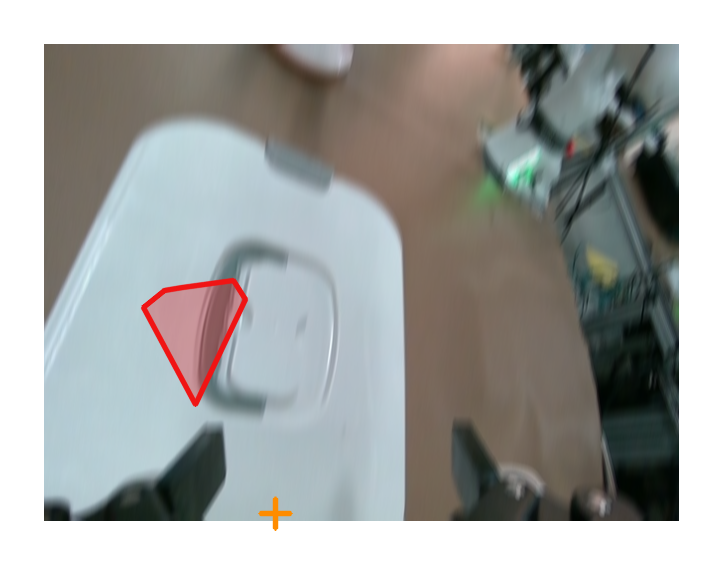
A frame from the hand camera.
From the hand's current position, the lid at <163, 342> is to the left.
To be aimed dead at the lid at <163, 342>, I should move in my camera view up.
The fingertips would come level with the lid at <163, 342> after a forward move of 68 mm.
